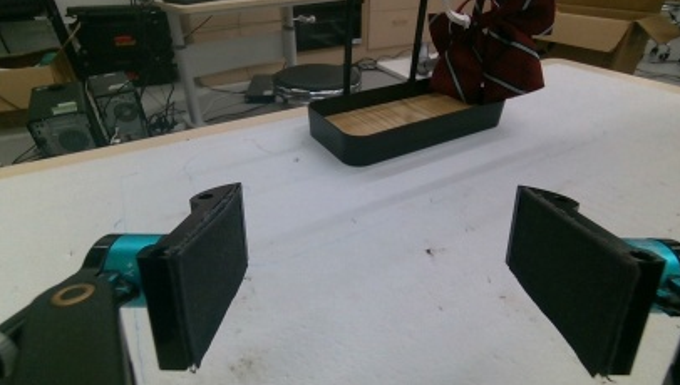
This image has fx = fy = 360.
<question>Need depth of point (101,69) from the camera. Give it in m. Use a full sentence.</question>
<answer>The depth of point (101,69) is 2.395 m.</answer>
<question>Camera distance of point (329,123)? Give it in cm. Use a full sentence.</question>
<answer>The distance between the lens and point (329,123) is 34.2 cm.</answer>
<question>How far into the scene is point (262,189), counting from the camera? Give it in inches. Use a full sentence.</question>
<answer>Seen from the camera, point (262,189) lies at a depth of 11.9 in.</answer>
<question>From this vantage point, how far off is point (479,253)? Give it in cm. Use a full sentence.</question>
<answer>Point (479,253) appears at a camera distance of 23.8 cm.</answer>
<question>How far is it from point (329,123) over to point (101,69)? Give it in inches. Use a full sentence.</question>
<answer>Point (329,123) and point (101,69) are 106.0 in apart.</answer>
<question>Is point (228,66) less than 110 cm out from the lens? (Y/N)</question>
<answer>N</answer>
